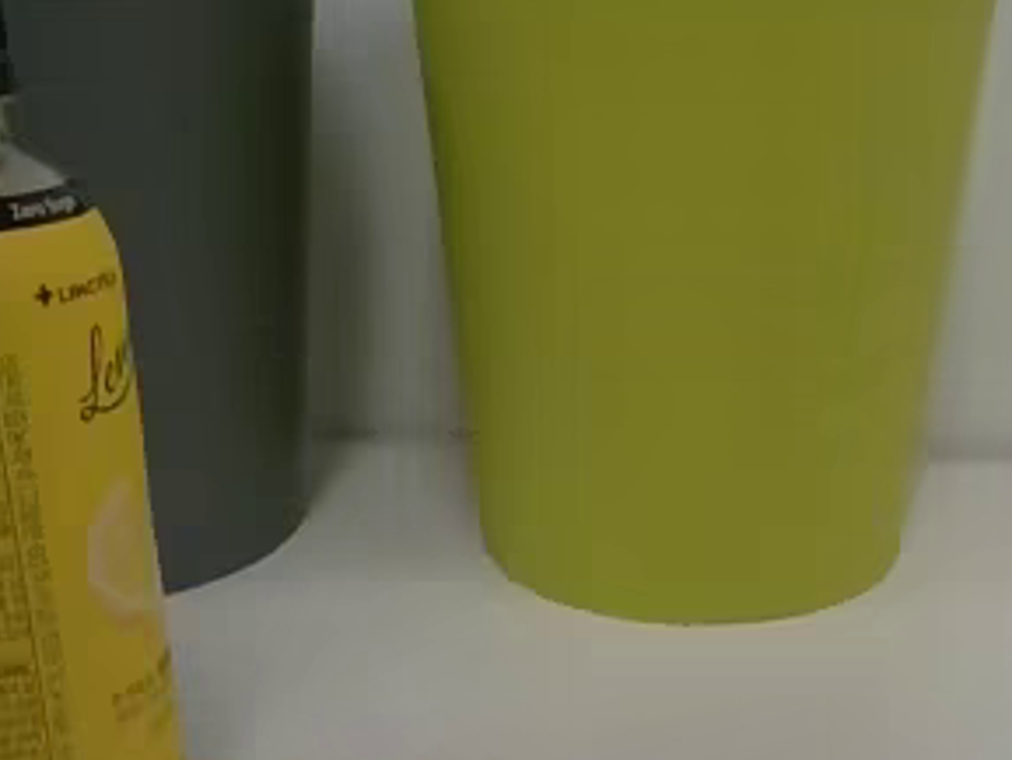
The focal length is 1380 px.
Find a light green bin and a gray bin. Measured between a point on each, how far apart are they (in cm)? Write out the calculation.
Light green bin: pixel (702, 215), depth ≈ 40.5 cm
Gray bin: pixel (183, 75), depth ≈ 42.5 cm
Offset in the image plane ≈ 16.5 cm
Depth offset = 42.5 − 40.5 = 2.0 cm
Total distance = √(offset in the image plane² + depth offset²) = √(16.5² + 2.0²) = 16.6 cm
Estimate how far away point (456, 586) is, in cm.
49.1
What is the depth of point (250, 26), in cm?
43.9
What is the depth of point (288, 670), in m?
0.44
